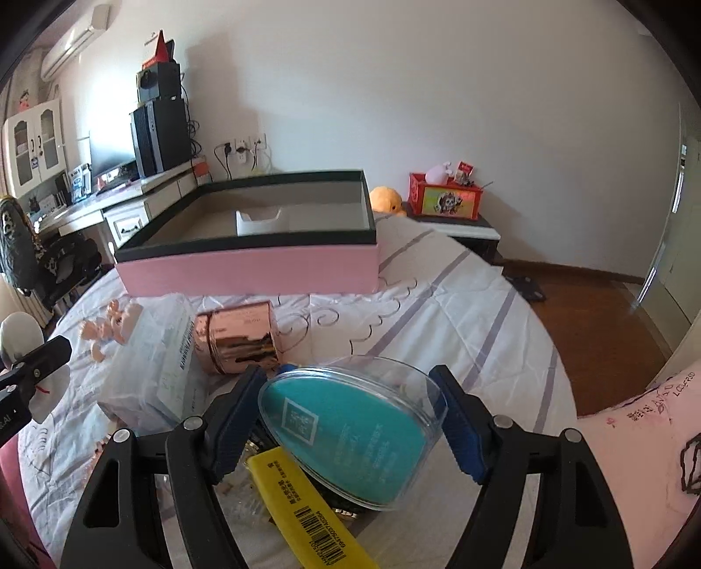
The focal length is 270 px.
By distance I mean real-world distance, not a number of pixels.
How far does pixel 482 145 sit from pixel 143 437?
156.5 cm

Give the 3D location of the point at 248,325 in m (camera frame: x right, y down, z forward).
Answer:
(-0.059, 0.015, 0.156)

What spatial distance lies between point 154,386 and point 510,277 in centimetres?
180.1

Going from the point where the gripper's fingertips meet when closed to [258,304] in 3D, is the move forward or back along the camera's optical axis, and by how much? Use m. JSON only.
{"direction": "forward", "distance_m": 0.039}

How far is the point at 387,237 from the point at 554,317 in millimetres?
1490

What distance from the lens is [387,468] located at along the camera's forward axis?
2.77 inches

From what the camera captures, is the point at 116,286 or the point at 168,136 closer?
the point at 116,286

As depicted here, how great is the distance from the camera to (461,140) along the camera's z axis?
111.5 centimetres

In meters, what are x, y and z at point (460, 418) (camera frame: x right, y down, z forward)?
(0.036, 0.037, 0.073)

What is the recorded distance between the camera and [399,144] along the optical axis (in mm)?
1157

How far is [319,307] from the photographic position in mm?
223

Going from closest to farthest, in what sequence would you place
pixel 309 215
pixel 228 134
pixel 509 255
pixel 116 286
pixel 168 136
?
pixel 116 286
pixel 309 215
pixel 168 136
pixel 228 134
pixel 509 255

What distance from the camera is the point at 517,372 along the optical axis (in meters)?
0.159

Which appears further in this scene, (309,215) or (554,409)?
(309,215)

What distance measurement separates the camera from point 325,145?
1.174 meters

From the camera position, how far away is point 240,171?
1233 mm

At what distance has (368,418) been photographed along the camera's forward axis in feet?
0.236

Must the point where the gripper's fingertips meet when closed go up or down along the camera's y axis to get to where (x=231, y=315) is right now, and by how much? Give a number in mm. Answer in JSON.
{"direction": "up", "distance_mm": 27}

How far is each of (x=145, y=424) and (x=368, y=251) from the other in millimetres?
195

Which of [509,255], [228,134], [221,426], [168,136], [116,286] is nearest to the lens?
[221,426]

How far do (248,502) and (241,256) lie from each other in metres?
0.182

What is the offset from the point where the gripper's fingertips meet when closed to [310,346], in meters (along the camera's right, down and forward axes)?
(-0.026, -0.003, 0.061)

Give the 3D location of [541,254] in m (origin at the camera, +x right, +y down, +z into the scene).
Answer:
(1.348, -0.316, 1.483)

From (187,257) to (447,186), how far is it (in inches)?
46.09

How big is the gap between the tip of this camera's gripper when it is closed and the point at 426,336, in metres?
0.086

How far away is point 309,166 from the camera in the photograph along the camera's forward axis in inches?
48.88

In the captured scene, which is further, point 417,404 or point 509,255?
point 509,255
